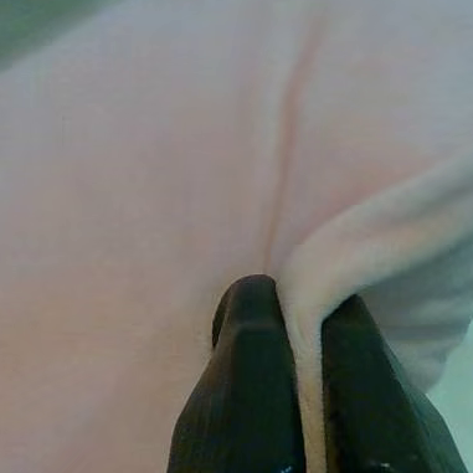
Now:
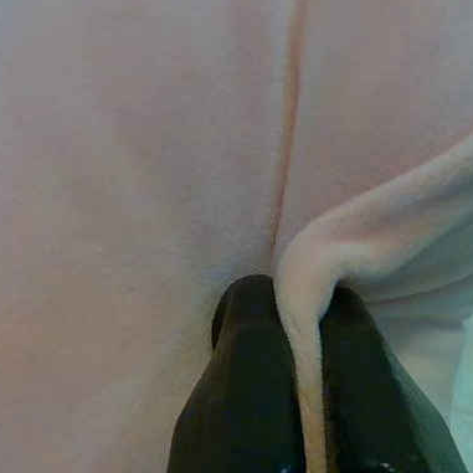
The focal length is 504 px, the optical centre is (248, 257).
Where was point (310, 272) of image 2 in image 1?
moved
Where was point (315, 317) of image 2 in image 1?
moved
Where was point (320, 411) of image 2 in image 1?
on the gripper
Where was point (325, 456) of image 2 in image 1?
on the gripper
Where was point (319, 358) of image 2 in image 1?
on the gripper
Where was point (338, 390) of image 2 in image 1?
on the gripper
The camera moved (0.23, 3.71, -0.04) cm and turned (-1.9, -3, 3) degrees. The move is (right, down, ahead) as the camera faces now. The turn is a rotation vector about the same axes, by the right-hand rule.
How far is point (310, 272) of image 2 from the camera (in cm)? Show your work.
Match in image 1: it moved, so can't triangulate
Depth ≈ 7.4 cm
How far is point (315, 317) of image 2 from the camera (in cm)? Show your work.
Match in image 1: it moved, so can't triangulate
Depth ≈ 7.2 cm
